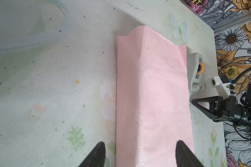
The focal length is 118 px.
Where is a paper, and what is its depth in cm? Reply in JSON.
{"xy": [151, 98], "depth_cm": 19.0}
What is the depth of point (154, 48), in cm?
20.2
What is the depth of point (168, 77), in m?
0.219
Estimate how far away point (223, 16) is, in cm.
60.9
